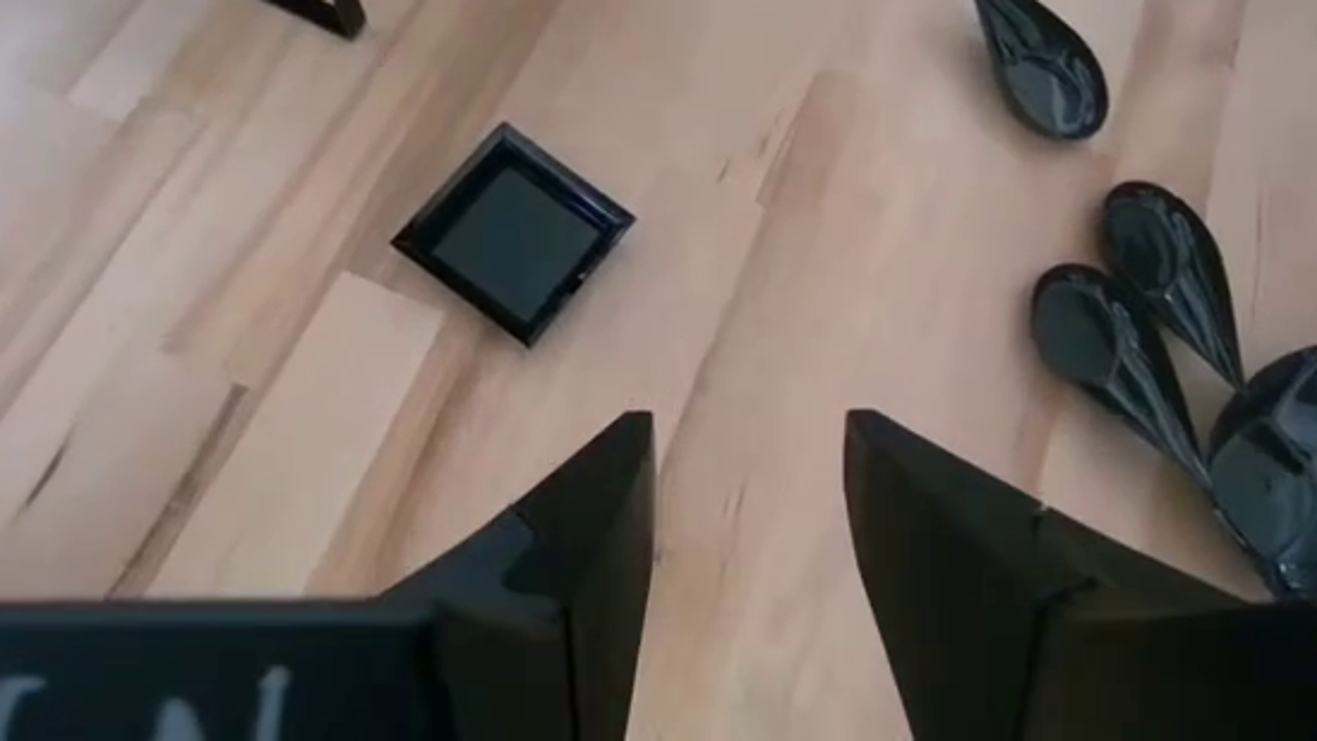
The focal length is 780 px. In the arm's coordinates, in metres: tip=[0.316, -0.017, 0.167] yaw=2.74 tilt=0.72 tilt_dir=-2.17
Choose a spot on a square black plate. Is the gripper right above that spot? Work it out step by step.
Square black plate: at (516, 229)
Spot straight below the gripper: (632, 542)
Gap right in the image ≈ -0.048 m
Gap up in the image ≈ 0.110 m
Image right, in the arm's axes = (cos(yaw), sin(yaw)) = (cos(2.74), sin(2.74)) = (-0.920, 0.391)
Image up, in the arm's axes = (-sin(yaw), cos(yaw)) = (-0.391, -0.920)
Move = gap right * image right + gap up * image up = -0.048 * (-0.920, 0.391) + 0.110 * (-0.391, -0.920) = (0.001, -0.120) m
New position = tip + move = (0.316, -0.017) + (0.001, -0.120) = (0.317, -0.137) m
Distance to move = sqrt(0.001^2 + (-0.120)^2) = 0.120 m
Lined up (within 0.02 m)? 0.120 >= 0.02, so no
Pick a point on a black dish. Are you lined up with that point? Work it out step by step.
Black dish: at (1049, 77)
Spot straight below the gripper: (632, 542)
Gap right in the image ≈ 0.173 m
Gap up in the image ≈ 0.194 m
Image right, in the arm's axes = (cos(yaw), sin(yaw)) = (cos(2.74), sin(2.74)) = (-0.920, 0.391)
Image up, in the arm's axes = (-sin(yaw), cos(yaw)) = (-0.391, -0.920)
Move = gap right * image right + gap up * image up = 0.173 * (-0.920, 0.391) + 0.194 * (-0.391, -0.920) = (-0.235, -0.111) m
New position = tip + move = (0.316, -0.017) + (-0.235, -0.111) = (0.081, -0.128) m
Distance to move = sqrt((-0.235)^2 + (-0.111)^2) = 0.260 m
Lined up (within 0.02 m)? 0.260 >= 0.02, so no
